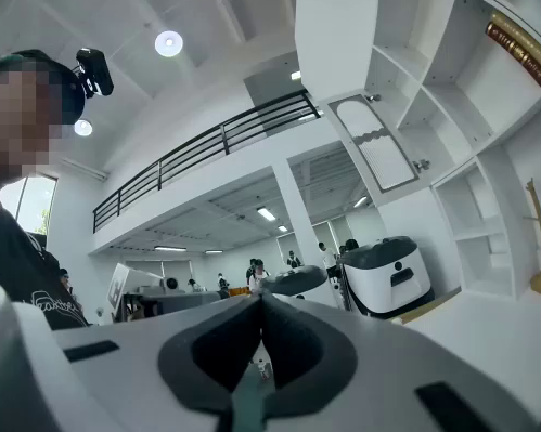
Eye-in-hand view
Input: distance from camera to the spot at <267, 156> in m? Roughly is fine. Just the number.
Output: 2.1
Input: Depth to the spot at <110, 204>, please. Give it in m. Roughly is fine. Just the number.
Output: 3.2
Input: Which is the more faraway one, the spot at <400, 273> or the spot at <131, 211>?
Output: spot at <131, 211>
